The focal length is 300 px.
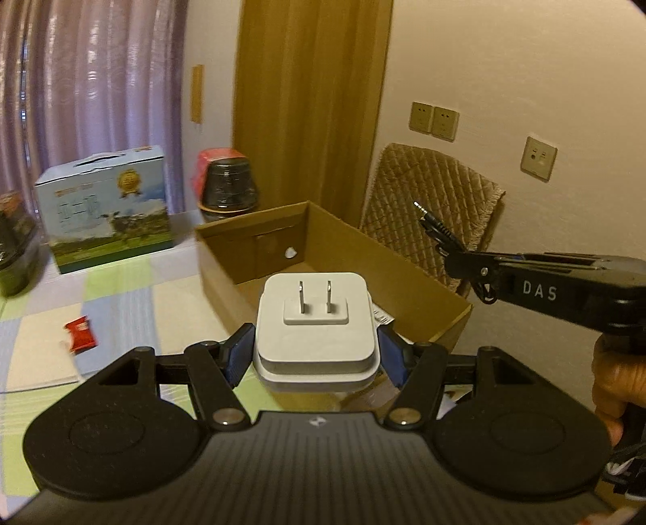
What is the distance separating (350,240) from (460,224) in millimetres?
406

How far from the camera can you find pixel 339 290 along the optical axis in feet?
0.499

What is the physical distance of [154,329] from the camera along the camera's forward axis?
0.404m

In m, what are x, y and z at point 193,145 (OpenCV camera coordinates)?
(-0.502, -0.452, 1.082)

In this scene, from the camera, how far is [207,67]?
79.6 centimetres

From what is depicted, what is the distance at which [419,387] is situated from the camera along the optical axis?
0.073m

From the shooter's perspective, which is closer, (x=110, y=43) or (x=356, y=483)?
(x=356, y=483)

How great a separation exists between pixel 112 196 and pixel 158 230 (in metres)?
0.125

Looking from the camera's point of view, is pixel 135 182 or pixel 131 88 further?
pixel 131 88

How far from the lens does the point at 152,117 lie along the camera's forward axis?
3.783 ft

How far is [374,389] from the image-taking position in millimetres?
229

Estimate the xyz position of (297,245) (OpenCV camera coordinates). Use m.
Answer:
(-0.038, -0.022, 0.559)

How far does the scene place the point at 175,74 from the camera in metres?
1.113

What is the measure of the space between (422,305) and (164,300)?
0.403m

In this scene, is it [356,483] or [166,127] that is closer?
[356,483]

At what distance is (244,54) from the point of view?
0.603 m

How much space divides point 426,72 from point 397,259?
26.62 inches

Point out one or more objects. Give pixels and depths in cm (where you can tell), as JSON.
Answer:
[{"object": "cable", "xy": [434, 224]}, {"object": "blue milk carton box", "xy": [107, 208], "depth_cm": 46.4}, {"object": "open cardboard box", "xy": [428, 283], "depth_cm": 36.4}, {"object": "white plug adapter", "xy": [315, 323], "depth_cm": 13.7}, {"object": "red packet", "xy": [81, 333], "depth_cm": 34.1}, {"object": "checked tablecloth", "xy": [121, 291], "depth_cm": 45.6}]
